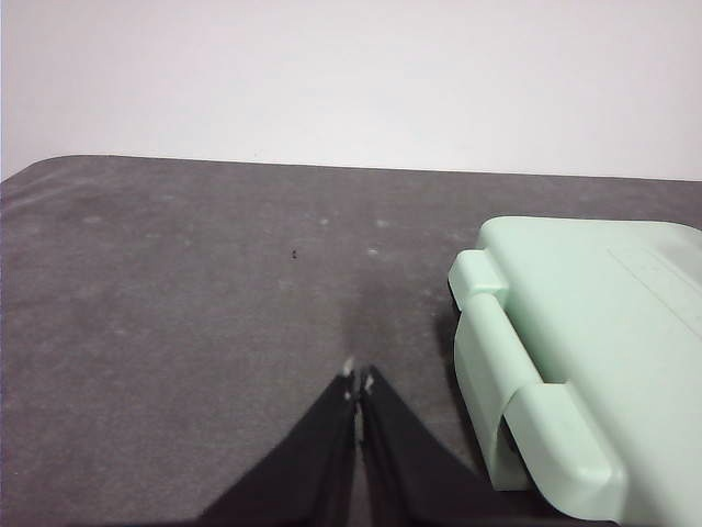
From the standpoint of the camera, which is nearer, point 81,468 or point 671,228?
point 81,468

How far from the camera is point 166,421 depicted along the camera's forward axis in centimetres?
27.9

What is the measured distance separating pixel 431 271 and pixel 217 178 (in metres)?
0.323

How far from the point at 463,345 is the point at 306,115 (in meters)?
0.479

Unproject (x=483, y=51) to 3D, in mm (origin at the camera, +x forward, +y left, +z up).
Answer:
(648, -160, 276)

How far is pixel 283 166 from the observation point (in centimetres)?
68.7

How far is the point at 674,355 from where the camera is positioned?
0.219 m

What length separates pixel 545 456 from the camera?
186 millimetres

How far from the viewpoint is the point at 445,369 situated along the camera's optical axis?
0.335 m

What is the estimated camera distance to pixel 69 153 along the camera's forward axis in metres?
0.673

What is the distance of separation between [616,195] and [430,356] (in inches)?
18.33

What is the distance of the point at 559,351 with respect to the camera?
226 mm

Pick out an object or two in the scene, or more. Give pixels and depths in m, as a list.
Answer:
- mint-green cover [592, 339]: 0.226 m

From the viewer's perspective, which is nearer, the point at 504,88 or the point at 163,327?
the point at 163,327

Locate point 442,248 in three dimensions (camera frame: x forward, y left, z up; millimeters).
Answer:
(497, -83, 15)

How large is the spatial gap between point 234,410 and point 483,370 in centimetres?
14.4

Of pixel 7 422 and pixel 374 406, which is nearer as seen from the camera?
pixel 374 406

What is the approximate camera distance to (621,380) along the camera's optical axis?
7.98 inches
